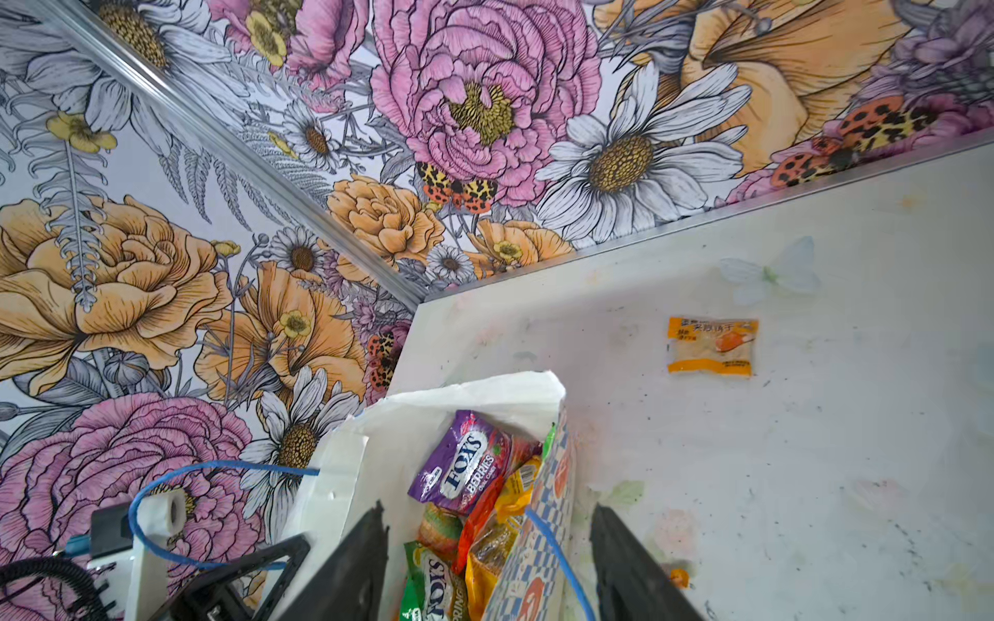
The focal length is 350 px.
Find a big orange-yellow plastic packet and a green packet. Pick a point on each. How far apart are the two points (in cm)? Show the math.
Big orange-yellow plastic packet: pixel (498, 535), depth ≈ 37.8 cm
Green packet: pixel (433, 600), depth ≈ 35.9 cm
Difference in the image plane ≈ 8.6 cm
Depth difference = 37.8 - 35.9 = 1.9 cm
Straight-line distance = √(difference in the image plane² + depth difference²) = √(8.6² + 1.9²) = 8.8 cm
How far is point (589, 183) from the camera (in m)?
0.588
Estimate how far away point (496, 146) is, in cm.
57.5
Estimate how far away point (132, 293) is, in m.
0.574
